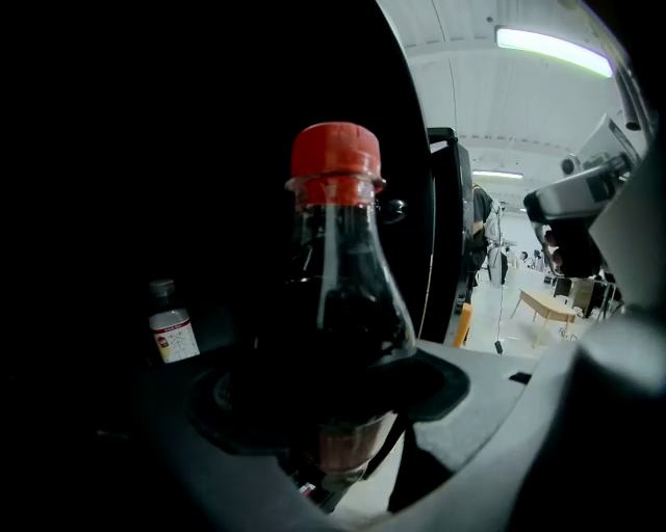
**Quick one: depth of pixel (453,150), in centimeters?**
I'd say 15.3 centimeters.

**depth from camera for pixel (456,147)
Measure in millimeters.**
That's 149 millimeters.

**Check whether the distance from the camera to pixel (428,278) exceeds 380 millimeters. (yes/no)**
No

